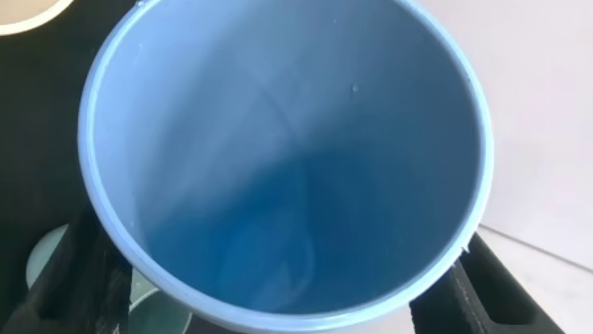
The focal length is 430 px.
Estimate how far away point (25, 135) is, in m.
0.254
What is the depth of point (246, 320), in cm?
6.5
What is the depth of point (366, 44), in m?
0.102
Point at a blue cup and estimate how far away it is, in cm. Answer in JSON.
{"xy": [285, 143], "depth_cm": 13.2}
